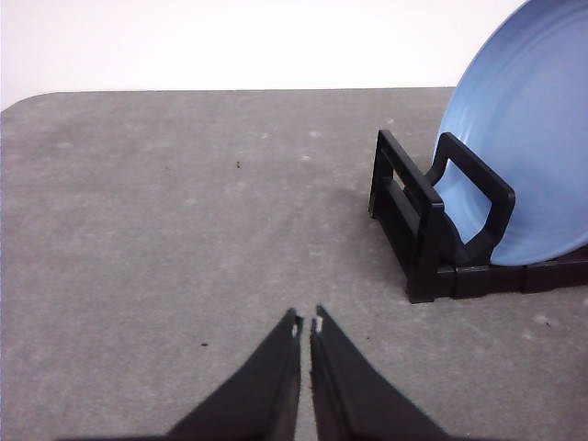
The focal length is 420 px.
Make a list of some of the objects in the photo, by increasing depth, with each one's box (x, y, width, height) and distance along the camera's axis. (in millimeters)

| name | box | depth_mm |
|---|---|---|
| black dish rack | [369, 130, 219, 172] | 270 |
| blue plate | [435, 0, 153, 266] | 330 |

